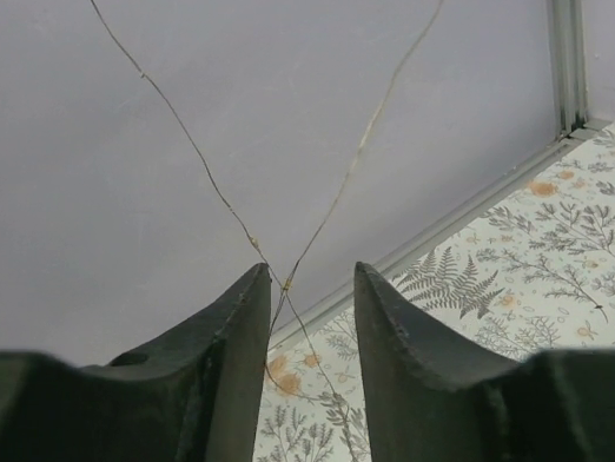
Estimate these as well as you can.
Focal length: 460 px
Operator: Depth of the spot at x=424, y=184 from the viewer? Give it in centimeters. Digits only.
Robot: 64.9
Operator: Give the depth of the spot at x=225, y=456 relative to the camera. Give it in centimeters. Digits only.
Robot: 8.0
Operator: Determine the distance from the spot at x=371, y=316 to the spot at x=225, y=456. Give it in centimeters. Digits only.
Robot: 4.2
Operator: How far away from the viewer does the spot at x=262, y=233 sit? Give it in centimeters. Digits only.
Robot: 57.2
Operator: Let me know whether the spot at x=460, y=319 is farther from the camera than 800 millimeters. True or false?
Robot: false
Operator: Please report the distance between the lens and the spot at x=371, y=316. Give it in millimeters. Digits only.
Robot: 103
